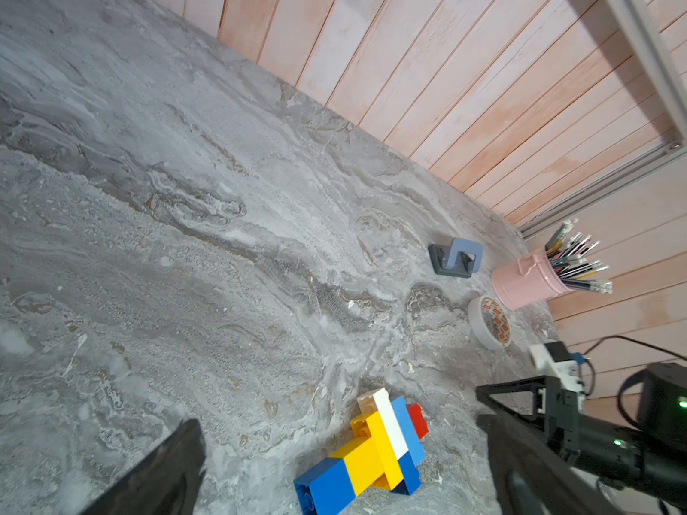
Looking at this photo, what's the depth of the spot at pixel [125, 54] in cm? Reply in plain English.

I'd say 36.2 cm.

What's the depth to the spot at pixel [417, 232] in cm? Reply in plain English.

The spot at pixel [417, 232] sits about 53.5 cm away.

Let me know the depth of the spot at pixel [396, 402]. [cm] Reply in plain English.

It's roughly 32.2 cm from the lens.

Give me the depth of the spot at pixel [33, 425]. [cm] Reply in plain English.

Its depth is about 19.3 cm.

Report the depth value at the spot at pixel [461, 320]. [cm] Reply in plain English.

The depth is 49.3 cm.

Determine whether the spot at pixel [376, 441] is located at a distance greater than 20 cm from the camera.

yes

